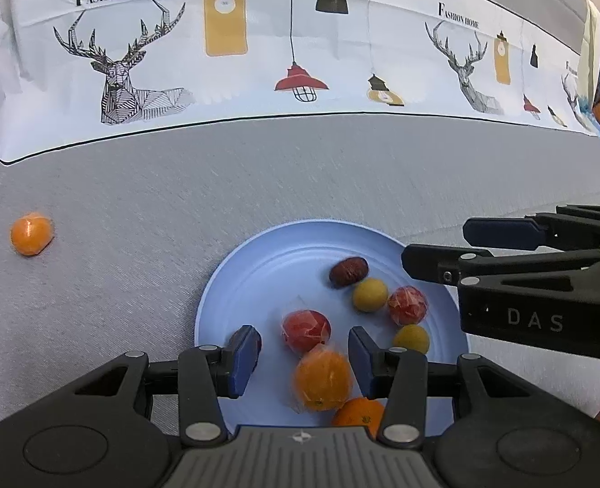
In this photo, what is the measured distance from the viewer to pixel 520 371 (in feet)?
0.79

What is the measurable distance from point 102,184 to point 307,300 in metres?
0.23

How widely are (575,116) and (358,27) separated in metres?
0.87

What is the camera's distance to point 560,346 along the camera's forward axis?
0.246 ft

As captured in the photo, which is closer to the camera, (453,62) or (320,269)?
(320,269)

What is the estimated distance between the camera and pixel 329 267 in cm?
27.2

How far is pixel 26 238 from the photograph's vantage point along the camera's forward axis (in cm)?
21.3

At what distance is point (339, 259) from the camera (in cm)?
27.7

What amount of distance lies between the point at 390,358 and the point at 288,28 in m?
0.49

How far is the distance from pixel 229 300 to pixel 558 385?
0.32 m

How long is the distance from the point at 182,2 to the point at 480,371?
20.44 inches

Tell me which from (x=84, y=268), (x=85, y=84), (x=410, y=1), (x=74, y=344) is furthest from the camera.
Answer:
(x=410, y=1)

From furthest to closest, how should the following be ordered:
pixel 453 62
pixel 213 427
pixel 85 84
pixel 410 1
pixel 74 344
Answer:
pixel 453 62, pixel 410 1, pixel 85 84, pixel 74 344, pixel 213 427

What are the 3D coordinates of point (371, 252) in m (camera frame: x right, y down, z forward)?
(0.060, 0.007, 0.279)

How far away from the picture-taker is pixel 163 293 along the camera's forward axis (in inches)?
9.36

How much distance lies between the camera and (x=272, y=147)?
0.36 m

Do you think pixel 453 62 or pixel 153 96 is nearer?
pixel 153 96

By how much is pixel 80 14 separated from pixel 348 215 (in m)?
0.45

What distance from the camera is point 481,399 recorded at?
0.06 metres

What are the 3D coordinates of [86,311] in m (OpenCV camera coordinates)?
(-0.162, 0.050, 0.214)

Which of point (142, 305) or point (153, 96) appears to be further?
point (153, 96)

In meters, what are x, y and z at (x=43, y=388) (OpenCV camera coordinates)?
(-0.182, 0.100, 0.170)

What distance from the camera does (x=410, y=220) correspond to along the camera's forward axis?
0.33 metres
